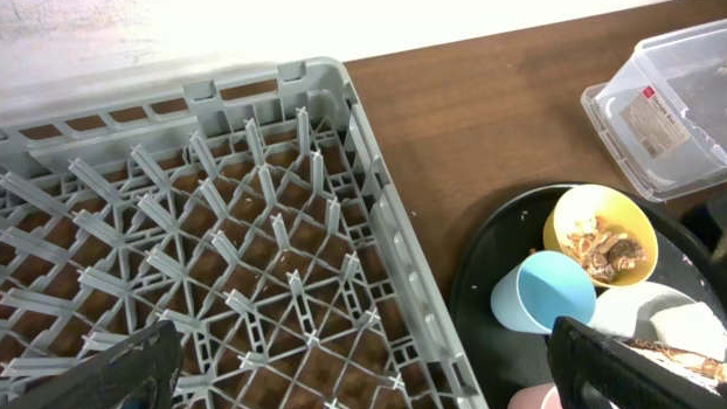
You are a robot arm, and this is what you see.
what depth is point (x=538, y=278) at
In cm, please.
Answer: Maybe 38.3 centimetres.
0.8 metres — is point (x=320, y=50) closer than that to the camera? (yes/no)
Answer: yes
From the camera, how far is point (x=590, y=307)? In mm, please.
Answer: About 343 millimetres from the camera.
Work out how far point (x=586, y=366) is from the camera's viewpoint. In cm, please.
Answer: 7.9 centimetres or so.
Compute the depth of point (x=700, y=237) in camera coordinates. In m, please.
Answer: Its depth is about 0.469 metres.
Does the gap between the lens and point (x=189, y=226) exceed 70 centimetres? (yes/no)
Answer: no
